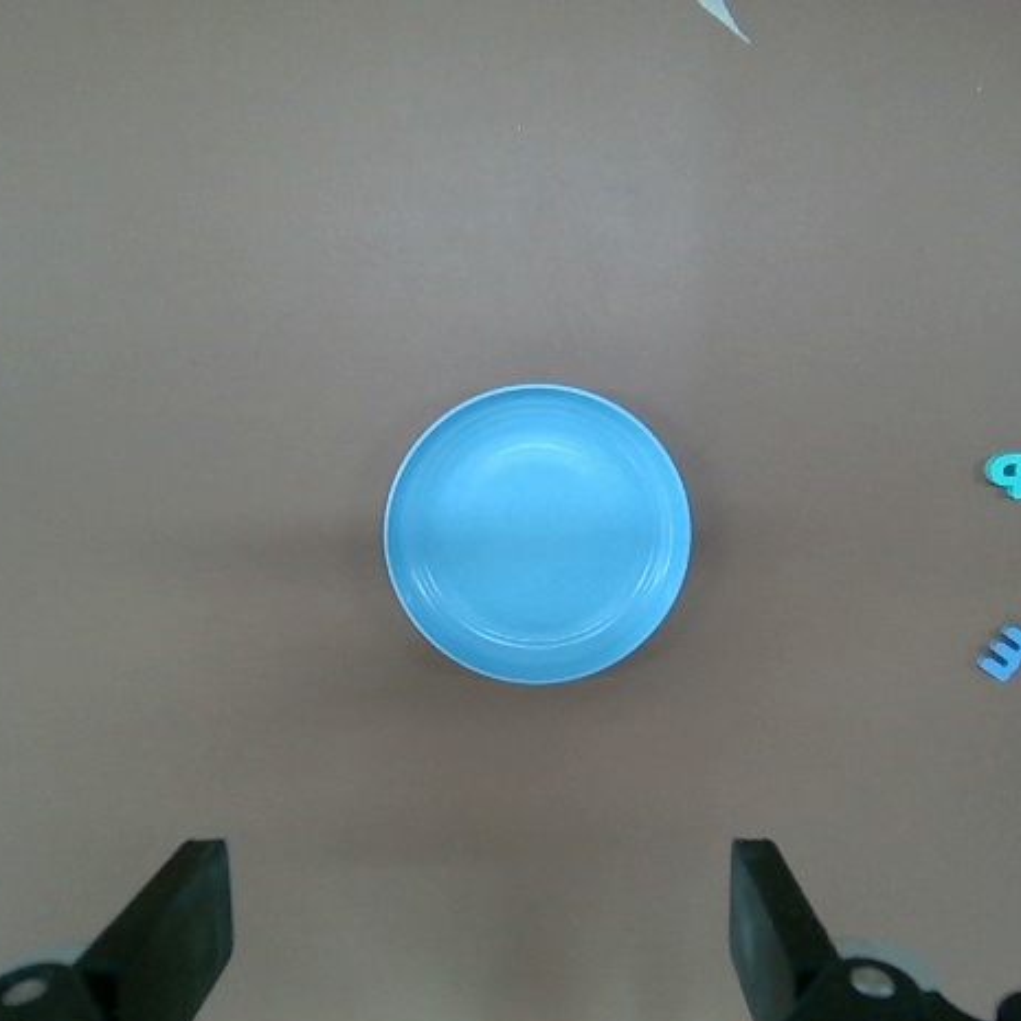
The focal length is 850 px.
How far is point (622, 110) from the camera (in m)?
0.523
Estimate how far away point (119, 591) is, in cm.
57.7
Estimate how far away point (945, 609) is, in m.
0.593
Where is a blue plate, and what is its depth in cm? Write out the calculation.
Location: (536, 525)
Endpoints: (385, 533), (690, 533)
Size in the image = 690 - 385 = 305 px
Real size: about 19.6 cm
Distance = focal length * real size / size in the image = 850 * 19.6 / 305 = 54.6 cm
